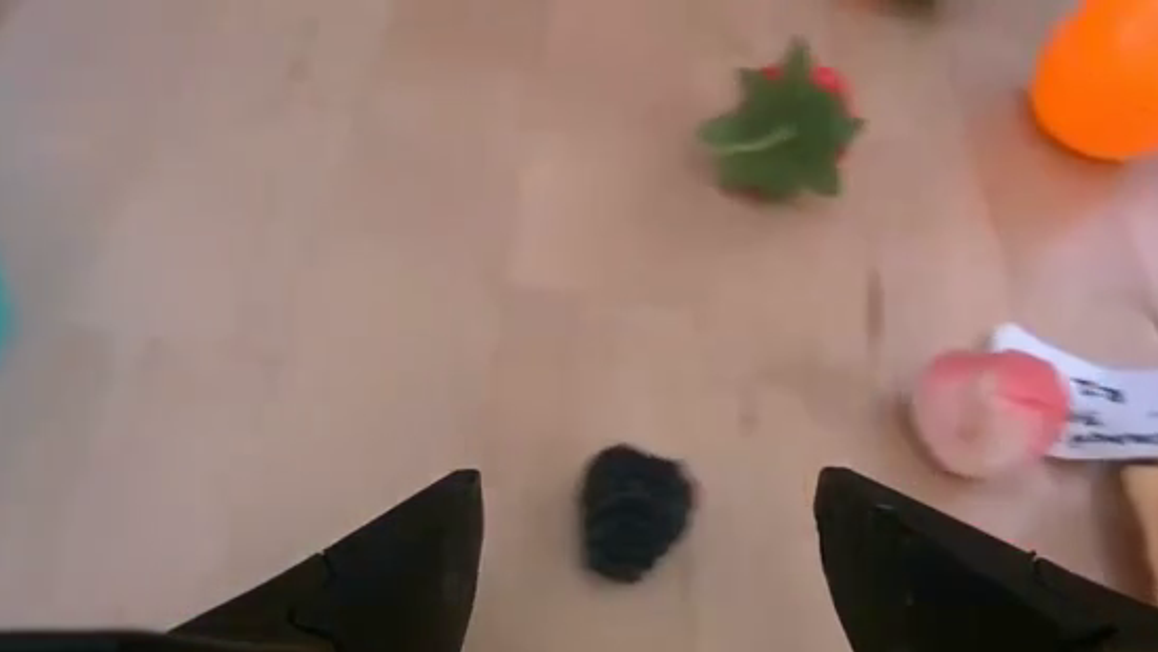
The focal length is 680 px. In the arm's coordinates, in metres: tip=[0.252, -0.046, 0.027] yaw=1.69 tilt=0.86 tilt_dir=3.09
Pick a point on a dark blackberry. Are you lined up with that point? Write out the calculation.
Dark blackberry: at (633, 507)
Going straight down, the gripper lands at: (607, 536)
Gap right in the image ≈ 0.005 m
Gap up in the image ≈ 0.004 m
Image right, in the arm's axes = (cos(yaw), sin(yaw)) = (cos(1.69), sin(1.69)) = (-0.119, 0.993)
Image up, in the arm's axes = (-sin(yaw), cos(yaw)) = (-0.993, -0.119)
Move = gap right * image right + gap up * image up = 0.005 * (-0.119, 0.993) + 0.004 * (-0.993, -0.119) = (-0.005, 0.004) m
New position = tip + move = (0.252, -0.046) + (-0.005, 0.004) = (0.247, -0.042) m
Distance to move = sqrt((-0.005)^2 + 0.004^2) = 0.006 m
Lined up (within 0.02 m)? 0.006 < 0.02, so yes
